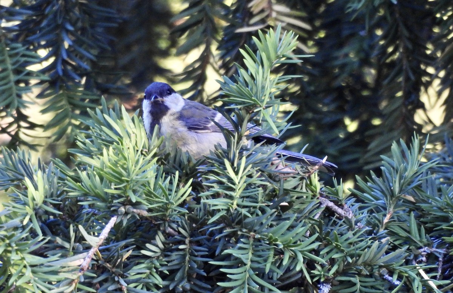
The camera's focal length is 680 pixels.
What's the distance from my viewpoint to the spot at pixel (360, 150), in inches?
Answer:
Roughly 14.4 in from the viewpoint.
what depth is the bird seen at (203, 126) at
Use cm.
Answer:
Estimated at 42.7 cm.
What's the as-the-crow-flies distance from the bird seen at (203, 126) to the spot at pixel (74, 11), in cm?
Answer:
Somewhere around 11.2 cm.
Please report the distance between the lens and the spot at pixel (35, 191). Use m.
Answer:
Looks like 0.234 m.
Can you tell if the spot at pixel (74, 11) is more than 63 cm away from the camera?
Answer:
No
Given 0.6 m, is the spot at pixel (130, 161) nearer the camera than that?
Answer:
Yes
